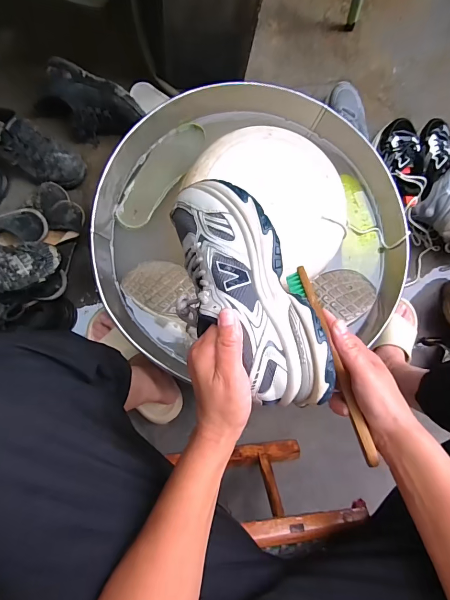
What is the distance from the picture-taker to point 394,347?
2.437 ft

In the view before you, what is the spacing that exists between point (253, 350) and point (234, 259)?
0.10 meters

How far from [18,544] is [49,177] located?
70.0 centimetres

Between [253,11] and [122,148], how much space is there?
0.36 metres

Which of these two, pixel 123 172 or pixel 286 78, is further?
pixel 286 78

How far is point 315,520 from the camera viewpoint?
1.509 ft

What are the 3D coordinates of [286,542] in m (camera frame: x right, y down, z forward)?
(0.080, 0.315, 0.442)

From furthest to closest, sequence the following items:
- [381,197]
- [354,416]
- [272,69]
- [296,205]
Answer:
1. [272,69]
2. [381,197]
3. [296,205]
4. [354,416]

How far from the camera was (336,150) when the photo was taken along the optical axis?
28.79 inches

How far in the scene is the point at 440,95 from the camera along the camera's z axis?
995mm

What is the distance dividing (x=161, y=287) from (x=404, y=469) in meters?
0.46

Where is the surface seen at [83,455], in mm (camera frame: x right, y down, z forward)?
(-127, 139, 305)

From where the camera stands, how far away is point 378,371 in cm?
33.9

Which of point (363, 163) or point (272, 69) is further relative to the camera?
point (272, 69)

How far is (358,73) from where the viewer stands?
913 mm

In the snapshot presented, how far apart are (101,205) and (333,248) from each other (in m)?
0.44

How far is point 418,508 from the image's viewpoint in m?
0.31

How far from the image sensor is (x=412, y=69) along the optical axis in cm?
98.8

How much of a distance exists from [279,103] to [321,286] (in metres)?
0.39

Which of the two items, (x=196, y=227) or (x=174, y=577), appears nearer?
(x=174, y=577)

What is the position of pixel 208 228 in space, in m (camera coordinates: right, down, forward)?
(-0.018, -0.077, 0.365)

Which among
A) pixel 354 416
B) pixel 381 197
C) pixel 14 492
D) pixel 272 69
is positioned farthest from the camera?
pixel 272 69

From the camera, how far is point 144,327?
0.64 meters
